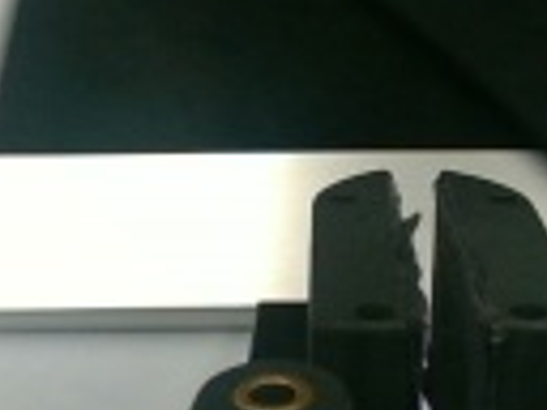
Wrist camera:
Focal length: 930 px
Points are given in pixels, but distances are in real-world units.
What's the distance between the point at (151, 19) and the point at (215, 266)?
Looks like 5.4 cm.

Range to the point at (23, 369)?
Roughly 14.1 cm.

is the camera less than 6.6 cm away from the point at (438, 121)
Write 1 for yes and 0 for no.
0

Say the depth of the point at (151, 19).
Approximately 17.8 cm.

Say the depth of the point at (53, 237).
Somewhere near 15.5 cm.

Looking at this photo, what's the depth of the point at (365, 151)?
It's about 15.6 cm away.

